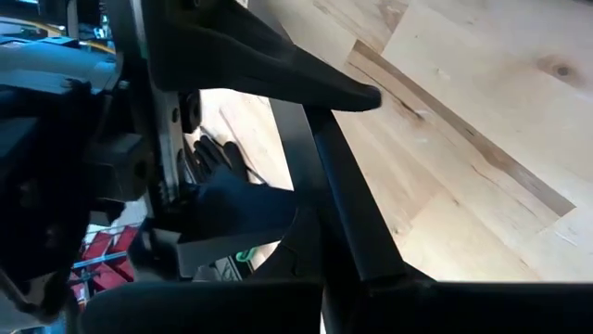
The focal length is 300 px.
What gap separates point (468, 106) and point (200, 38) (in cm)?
18.2

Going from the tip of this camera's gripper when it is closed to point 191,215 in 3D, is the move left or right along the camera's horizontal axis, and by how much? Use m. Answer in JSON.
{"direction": "left", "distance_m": 0.060}

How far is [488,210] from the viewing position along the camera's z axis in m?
0.200

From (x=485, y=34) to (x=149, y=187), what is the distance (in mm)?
214

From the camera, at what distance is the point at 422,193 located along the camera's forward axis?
23.5cm

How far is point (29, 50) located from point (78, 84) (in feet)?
0.117

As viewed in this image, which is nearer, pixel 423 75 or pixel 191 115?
pixel 191 115

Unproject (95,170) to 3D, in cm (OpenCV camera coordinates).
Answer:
(-6.7, 0.0, 9.9)

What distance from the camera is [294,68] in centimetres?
10.3

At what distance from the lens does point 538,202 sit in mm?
178

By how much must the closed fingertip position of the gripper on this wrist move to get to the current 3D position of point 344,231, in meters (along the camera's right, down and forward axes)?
(0.001, -0.004, -0.037)

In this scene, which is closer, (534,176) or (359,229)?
(359,229)

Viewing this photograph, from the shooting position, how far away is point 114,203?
0.380 ft

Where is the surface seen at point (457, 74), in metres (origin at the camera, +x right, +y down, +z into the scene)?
(0.109, -0.066, 0.205)

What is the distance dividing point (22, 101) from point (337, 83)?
0.099m

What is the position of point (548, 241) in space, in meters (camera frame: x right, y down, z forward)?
(0.148, 0.043, 0.177)

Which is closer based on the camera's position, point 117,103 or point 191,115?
point 117,103

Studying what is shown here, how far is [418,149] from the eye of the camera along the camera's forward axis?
0.234 m

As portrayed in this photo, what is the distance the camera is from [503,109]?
0.186m

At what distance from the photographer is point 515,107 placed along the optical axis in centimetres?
18.1

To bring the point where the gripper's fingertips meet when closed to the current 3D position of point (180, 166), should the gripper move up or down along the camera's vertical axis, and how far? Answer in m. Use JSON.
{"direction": "up", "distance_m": 0.021}

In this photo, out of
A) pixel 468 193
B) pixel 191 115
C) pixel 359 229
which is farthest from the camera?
pixel 468 193

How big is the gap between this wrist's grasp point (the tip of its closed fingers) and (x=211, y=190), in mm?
70

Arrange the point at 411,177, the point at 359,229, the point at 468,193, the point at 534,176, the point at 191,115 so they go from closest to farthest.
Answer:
the point at 359,229 → the point at 191,115 → the point at 534,176 → the point at 468,193 → the point at 411,177

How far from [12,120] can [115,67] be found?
0.035 metres

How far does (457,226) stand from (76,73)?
0.236 meters

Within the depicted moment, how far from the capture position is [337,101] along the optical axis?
0.362 ft
